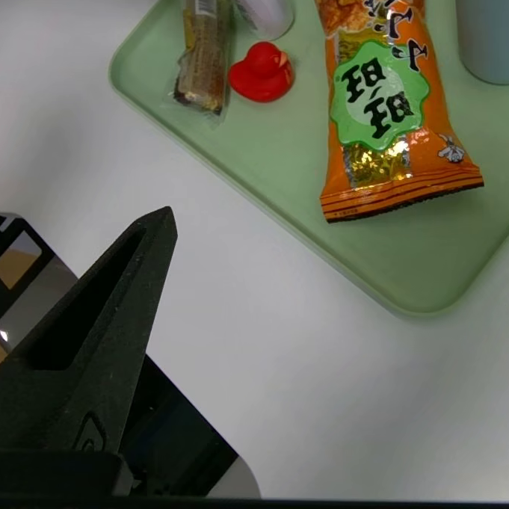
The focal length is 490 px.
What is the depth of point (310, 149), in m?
0.376
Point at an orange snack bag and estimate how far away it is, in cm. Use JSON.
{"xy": [399, 162], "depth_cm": 31.8}
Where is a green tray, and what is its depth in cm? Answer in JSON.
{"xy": [412, 252], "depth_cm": 33.1}
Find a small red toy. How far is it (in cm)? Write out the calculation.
Location: (259, 74)
Endpoints: (242, 95), (285, 53)
Span in the image = √((285 − 242)² + (95 − 53)²) = 60 px
Actual span ≈ 4.7 cm
Depth = focal length × actual span ÷ span in the image = 490 × 4.7 ÷ 60 = 38.4 cm
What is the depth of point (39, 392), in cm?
7.1
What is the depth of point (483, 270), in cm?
31.1
